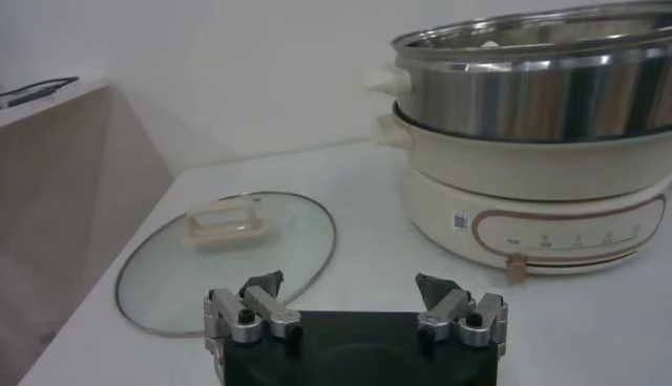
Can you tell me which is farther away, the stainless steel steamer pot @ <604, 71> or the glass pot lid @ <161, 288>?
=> The glass pot lid.
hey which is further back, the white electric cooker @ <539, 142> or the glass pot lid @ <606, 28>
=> The glass pot lid.
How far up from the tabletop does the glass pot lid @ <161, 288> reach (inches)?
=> 2.3 inches.
